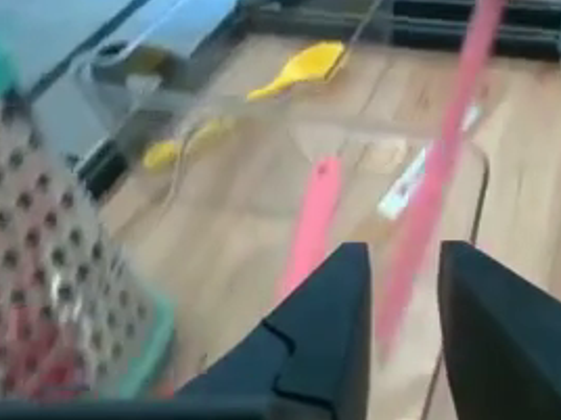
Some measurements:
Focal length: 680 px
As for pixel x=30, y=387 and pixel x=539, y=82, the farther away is pixel x=539, y=82.
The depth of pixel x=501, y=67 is 54.9 centimeters.
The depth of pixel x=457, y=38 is 57.2 centimeters.
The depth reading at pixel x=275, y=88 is 57.6 centimeters.
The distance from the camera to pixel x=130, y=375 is 37.7 centimeters.
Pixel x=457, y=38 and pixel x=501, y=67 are 4.9 centimeters apart.
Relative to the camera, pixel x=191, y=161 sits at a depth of 52.9 centimeters.
